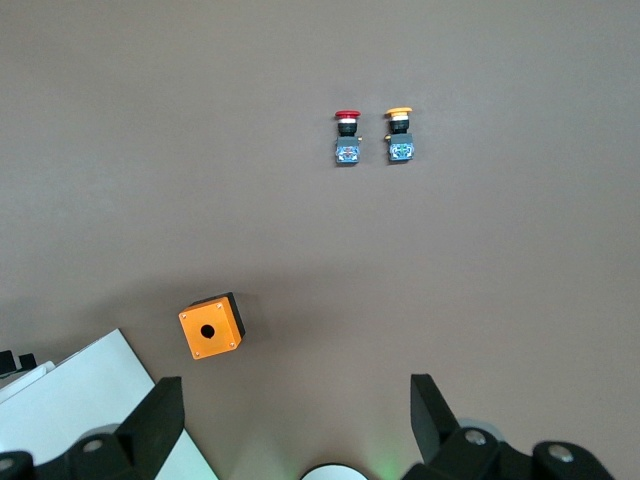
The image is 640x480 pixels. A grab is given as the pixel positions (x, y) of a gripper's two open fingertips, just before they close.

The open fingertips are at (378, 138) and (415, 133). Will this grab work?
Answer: Yes

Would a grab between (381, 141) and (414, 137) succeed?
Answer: Yes

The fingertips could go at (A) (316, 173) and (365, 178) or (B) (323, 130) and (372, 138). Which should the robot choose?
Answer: B

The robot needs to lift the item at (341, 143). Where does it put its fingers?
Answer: [[331, 138], [364, 138]]

